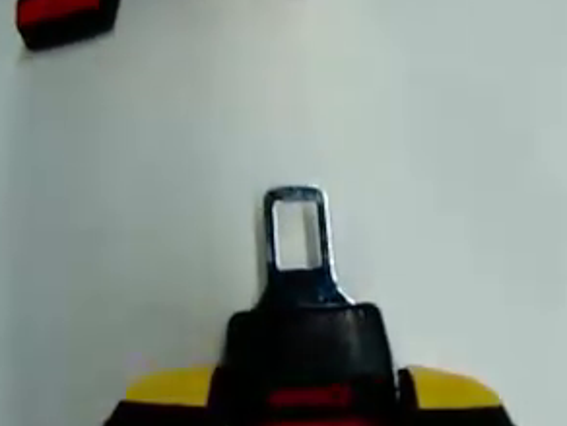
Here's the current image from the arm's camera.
How far away from the viewer does the spot at pixel (540, 39) sit? Approx. 18.7 cm.
Give me the depth of the spot at pixel (4, 224). Approx. 14.7 cm.
Say the depth of the spot at pixel (466, 193). Approx. 15.6 cm.
Is the spot at pixel (517, 292) at a shallower depth than the spot at pixel (404, 397)? Reply YES or NO. NO.
What's the distance from my viewpoint to the spot at pixel (18, 244)? Approx. 14.5 cm.
